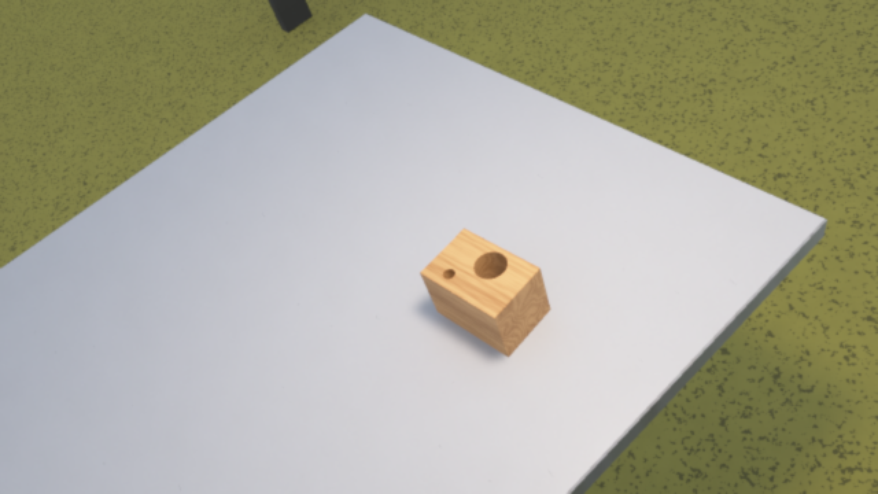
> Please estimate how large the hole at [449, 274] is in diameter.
0.5 inches
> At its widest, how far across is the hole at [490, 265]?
1.4 inches
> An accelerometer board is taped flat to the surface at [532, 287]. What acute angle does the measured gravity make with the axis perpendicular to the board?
89 deg
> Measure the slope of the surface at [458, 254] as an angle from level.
0 deg
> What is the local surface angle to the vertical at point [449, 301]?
0 deg
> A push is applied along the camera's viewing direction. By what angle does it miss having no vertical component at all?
47 deg
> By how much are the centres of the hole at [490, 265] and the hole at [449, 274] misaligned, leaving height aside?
1.7 inches
